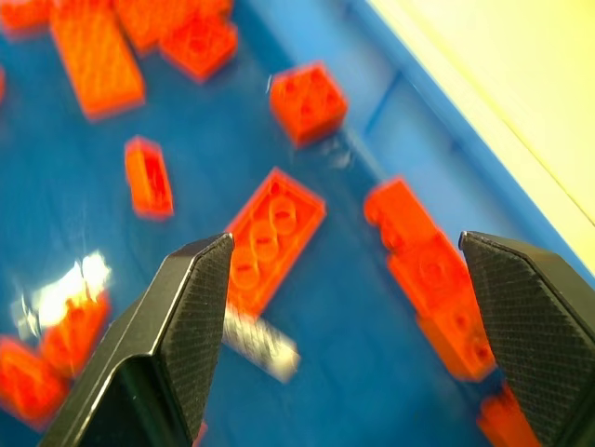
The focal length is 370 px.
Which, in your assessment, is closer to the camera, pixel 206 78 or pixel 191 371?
pixel 191 371

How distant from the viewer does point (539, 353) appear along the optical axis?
68mm

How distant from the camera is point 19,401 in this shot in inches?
5.03

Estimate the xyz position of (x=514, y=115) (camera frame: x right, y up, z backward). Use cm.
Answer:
(13.6, 6.6, -22.4)

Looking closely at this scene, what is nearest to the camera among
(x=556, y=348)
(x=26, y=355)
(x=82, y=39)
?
(x=556, y=348)

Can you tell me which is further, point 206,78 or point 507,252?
point 206,78

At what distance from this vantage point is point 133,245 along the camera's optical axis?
0.16 metres

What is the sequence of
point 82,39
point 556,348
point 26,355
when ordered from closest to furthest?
point 556,348
point 26,355
point 82,39

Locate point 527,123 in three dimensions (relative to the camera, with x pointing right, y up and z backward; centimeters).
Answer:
(14.4, 6.1, -22.3)

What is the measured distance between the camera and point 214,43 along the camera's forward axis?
20.5cm

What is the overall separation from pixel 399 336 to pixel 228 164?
0.11 metres

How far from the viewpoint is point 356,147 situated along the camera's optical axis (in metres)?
0.19

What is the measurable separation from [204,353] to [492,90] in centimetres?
23.8

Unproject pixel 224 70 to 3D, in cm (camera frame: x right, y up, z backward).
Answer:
(-3.9, 8.6, -20.5)

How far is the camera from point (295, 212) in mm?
173

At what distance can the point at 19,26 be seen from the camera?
193 millimetres

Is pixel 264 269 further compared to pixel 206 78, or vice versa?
pixel 206 78

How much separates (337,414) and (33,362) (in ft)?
0.39

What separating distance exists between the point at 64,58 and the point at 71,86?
14 mm

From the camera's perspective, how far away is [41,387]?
0.13 metres

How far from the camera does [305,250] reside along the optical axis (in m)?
0.17

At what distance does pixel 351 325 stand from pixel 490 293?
8.2cm

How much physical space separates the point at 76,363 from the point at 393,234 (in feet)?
0.46
